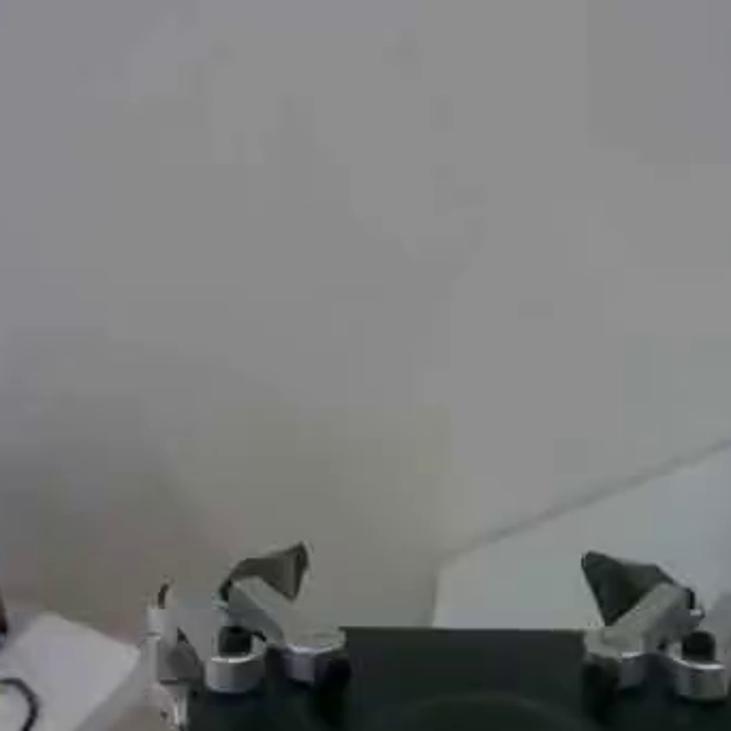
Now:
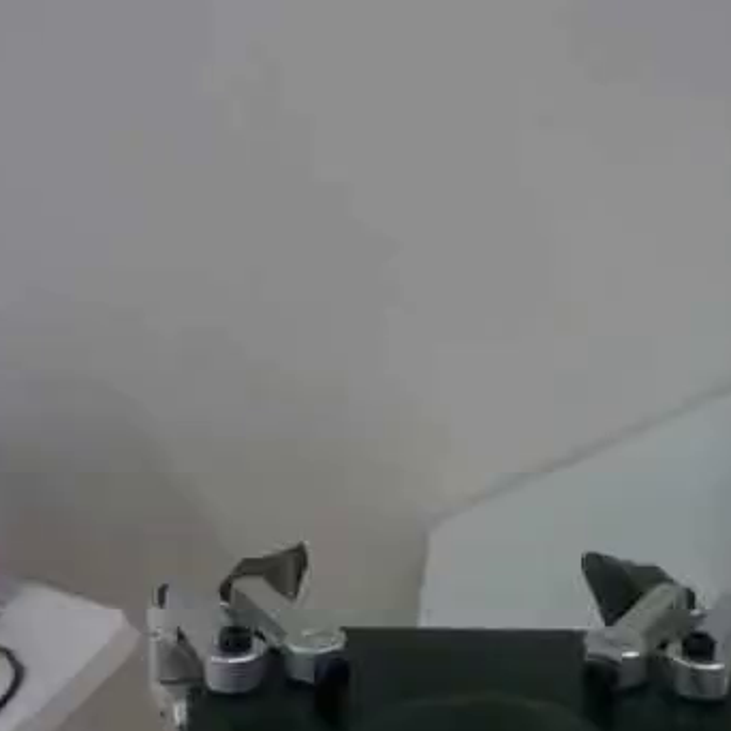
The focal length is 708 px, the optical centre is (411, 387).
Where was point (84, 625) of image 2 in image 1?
[100, 660]
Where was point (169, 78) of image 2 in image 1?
[201, 118]
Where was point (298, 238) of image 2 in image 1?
[320, 276]
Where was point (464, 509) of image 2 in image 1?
[476, 548]
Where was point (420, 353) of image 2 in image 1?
[436, 393]
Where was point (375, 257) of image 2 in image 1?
[395, 297]
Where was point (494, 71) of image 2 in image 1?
[519, 121]
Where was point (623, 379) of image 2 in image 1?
[638, 424]
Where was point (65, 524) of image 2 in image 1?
[77, 549]
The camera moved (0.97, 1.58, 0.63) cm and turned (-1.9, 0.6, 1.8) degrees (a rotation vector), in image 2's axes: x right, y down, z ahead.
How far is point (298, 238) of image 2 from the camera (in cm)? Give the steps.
In image 1: (320, 276)
Lens distortion: small
Without the rotation = (320, 276) rotated by (1.9, -0.6, -1.8) degrees = (308, 255)
Shift in y = 255 - 238 = 17 px
Pixels from centre = 255 - 387 = -132 px
Depth = (focal length * move down - pixels from centre * move ahead) / shift = (708 * 1.58 - (-132) * 0.63) / 17 = (1118.64 - (-83.16)) / 17 = 1201.8 / 17 = 70.7 cm
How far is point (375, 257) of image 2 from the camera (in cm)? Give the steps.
In image 1: (395, 297)
Lens distortion: small
Without the rotation = (395, 297) rotated by (1.9, -0.6, -1.8) degrees = (384, 274)
Shift in y = 274 - 257 = 17 px
Pixels from centre = 274 - 387 = -113 px
Depth = (focal length * move down - pixels from centre * move ahead) / shift = (708 * 1.58 - (-113) * 0.63) / 17 = (1118.64 - (-71.19)) / 17 = 1189.83 / 17 = 70.0 cm
